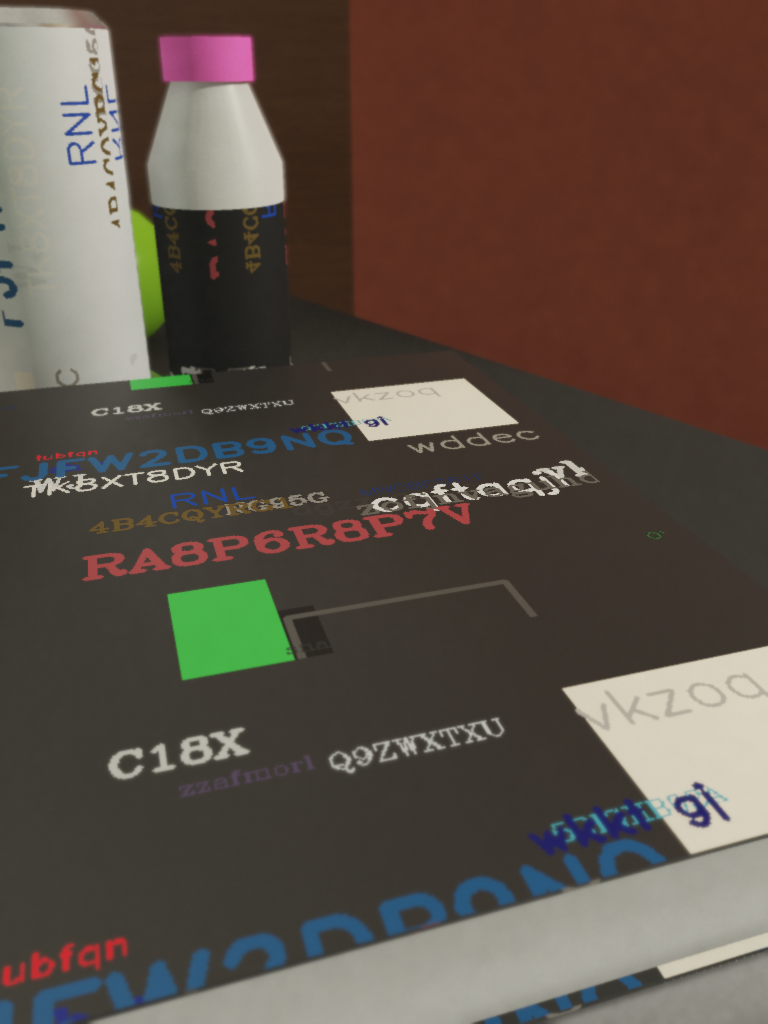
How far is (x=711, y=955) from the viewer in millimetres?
133

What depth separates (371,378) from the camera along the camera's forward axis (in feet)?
0.976

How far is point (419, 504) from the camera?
213 mm

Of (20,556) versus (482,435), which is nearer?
(20,556)

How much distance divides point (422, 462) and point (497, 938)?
0.447ft

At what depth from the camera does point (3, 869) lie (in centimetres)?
11.7

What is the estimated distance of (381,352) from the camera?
42.4cm

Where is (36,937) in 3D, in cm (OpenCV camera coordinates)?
(-4.2, 5.1, 10.8)

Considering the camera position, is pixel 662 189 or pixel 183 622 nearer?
pixel 183 622

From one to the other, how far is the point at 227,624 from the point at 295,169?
319.0 cm

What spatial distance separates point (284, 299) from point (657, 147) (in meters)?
0.272

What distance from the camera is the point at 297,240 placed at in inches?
126.48

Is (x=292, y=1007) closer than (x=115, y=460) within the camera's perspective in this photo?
Yes

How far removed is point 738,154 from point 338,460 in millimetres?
335

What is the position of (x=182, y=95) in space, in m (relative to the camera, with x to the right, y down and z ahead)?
(-0.066, -0.137, 0.294)

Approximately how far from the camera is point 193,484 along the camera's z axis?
0.732 feet

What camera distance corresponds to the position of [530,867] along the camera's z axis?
0.383 ft

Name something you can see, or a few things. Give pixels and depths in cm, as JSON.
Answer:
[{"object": "can", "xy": [64, 208], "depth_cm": 27.7}]
